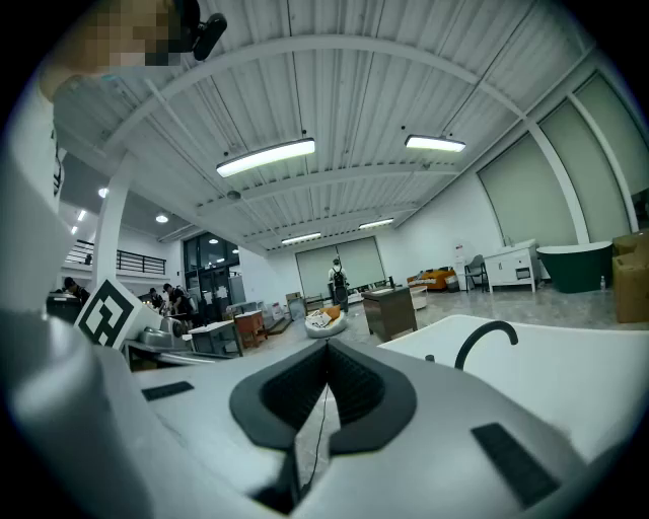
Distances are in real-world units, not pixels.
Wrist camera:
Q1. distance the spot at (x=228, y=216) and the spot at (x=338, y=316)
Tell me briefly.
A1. roughly 3.37 metres

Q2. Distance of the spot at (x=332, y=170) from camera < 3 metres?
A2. Yes

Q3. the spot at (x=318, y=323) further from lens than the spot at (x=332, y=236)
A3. No

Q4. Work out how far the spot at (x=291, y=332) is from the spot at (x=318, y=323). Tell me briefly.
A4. I'd say 1.07 metres.

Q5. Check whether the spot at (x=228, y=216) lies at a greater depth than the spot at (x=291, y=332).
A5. No

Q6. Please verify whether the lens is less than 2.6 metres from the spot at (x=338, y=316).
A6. No

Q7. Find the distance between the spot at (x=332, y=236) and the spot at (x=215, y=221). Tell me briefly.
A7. It comes to 4.10 metres.

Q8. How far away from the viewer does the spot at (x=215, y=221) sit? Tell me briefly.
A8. 2.95 metres or so.

